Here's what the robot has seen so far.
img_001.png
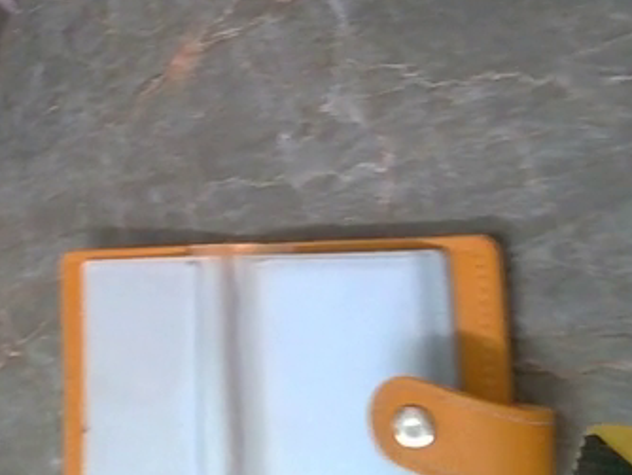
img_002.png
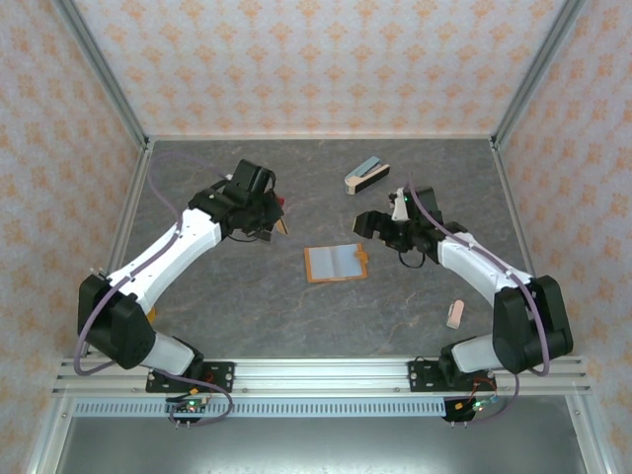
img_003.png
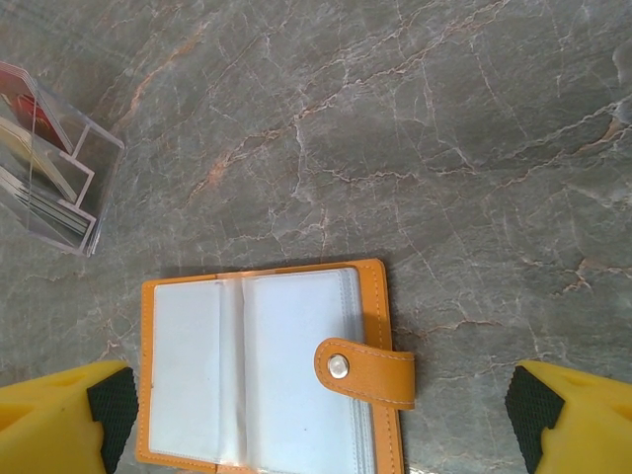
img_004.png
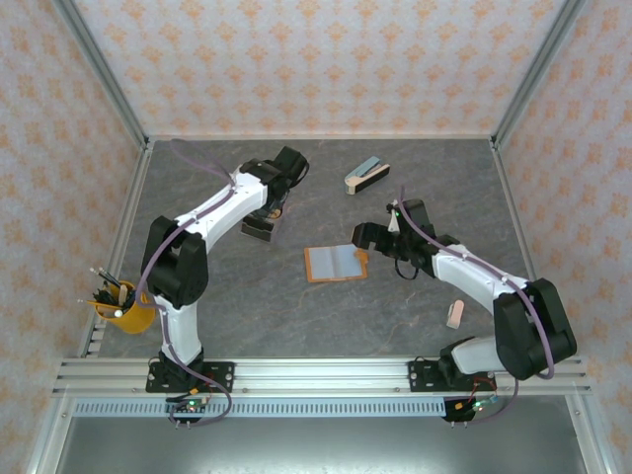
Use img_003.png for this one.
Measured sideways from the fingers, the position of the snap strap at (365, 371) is 1.8 cm right.
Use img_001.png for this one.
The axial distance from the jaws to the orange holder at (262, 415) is 9.4 cm.
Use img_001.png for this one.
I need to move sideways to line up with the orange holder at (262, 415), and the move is 0.9 cm right.
